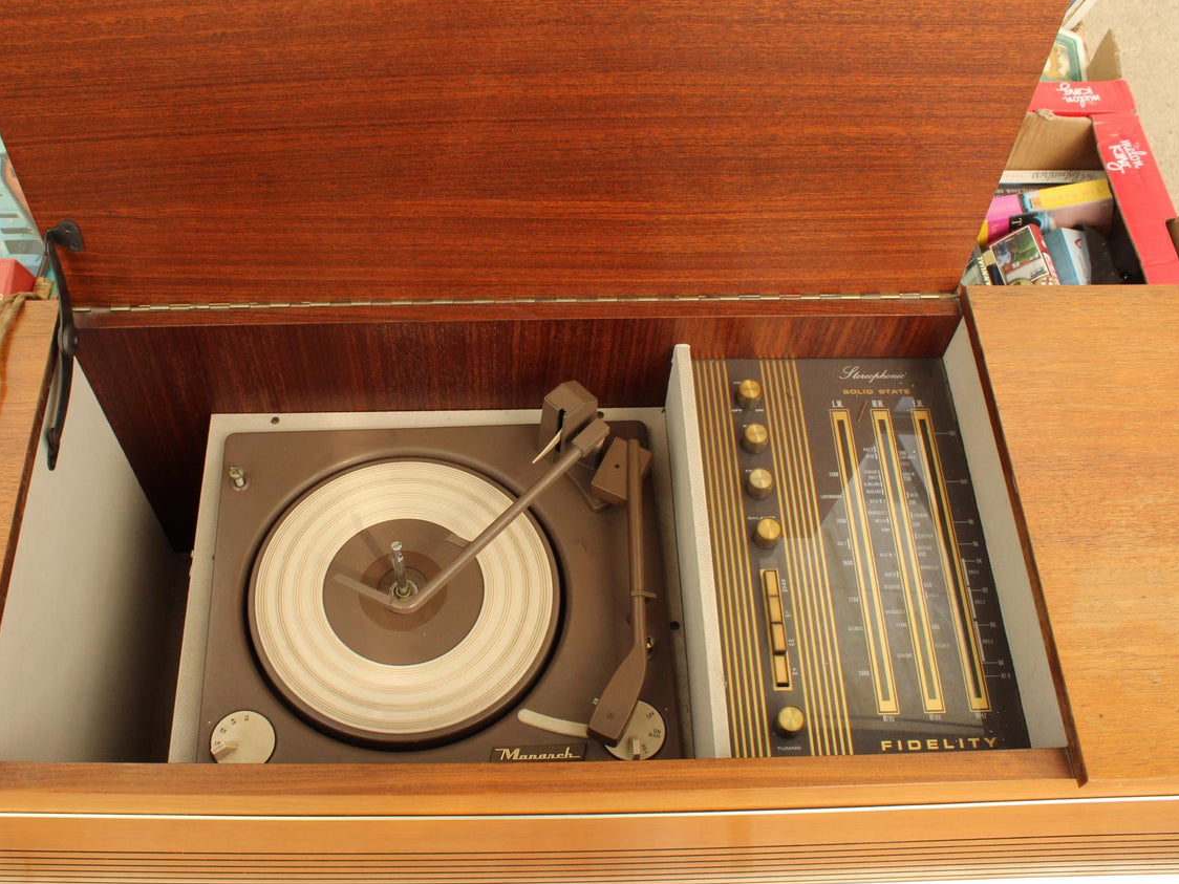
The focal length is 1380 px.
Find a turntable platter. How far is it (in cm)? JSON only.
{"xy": [381, 644], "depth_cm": 98.1}
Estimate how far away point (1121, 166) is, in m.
1.286
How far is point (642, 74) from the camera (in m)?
0.872
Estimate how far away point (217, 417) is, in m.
1.080
